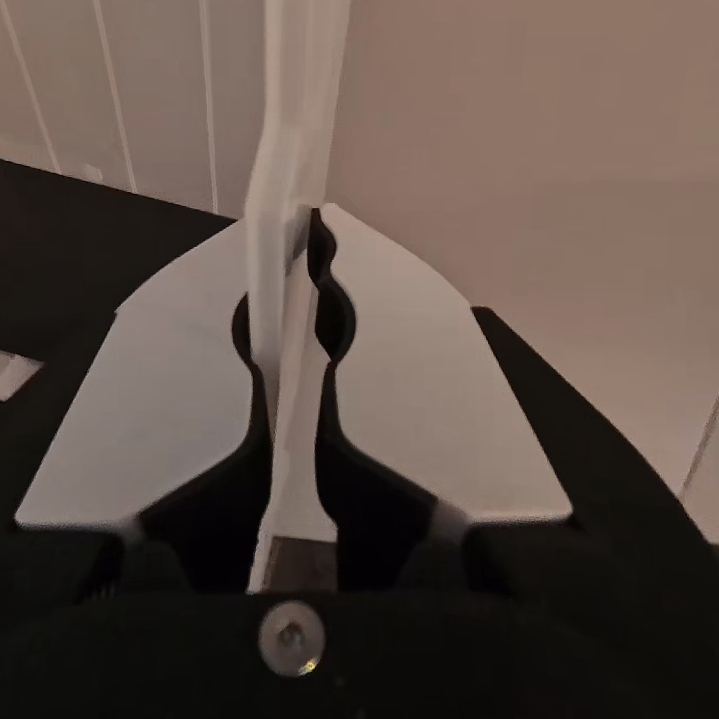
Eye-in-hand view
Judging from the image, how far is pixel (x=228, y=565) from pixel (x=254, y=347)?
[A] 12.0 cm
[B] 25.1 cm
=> [A] 12.0 cm
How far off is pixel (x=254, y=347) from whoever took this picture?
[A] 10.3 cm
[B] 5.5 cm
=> [A] 10.3 cm
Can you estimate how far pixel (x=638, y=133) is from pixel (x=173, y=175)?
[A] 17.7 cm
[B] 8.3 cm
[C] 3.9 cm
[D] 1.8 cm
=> [A] 17.7 cm
